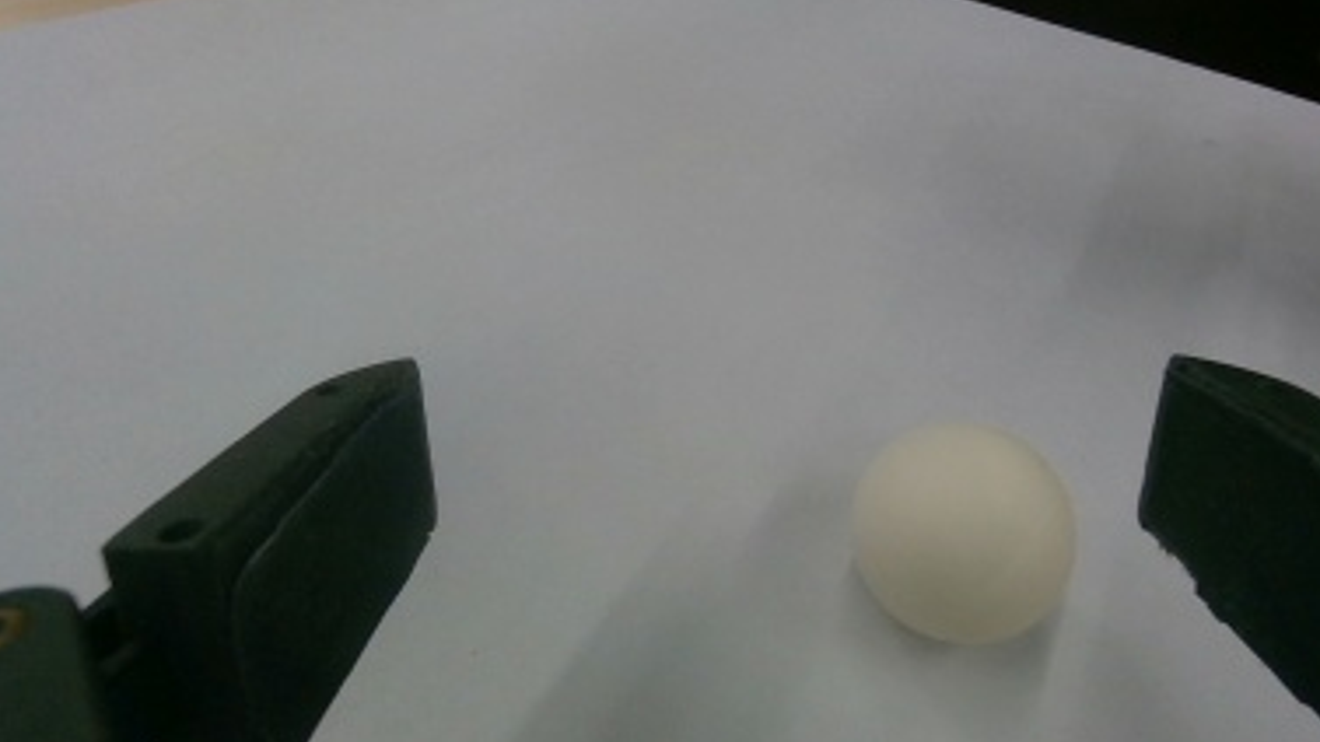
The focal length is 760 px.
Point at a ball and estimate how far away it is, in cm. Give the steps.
Pixel: (964, 533)
Edge pixels: (852, 535), (1073, 535)
Size in the image = 1073 - 852 = 221 px
Actual size ≈ 4.0 cm
Depth = focal length · actual size / size in the image = 760 · 4.0 / 221 = 13.8 cm
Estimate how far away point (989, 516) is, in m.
0.135
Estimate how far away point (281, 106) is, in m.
0.268
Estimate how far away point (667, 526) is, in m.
0.163
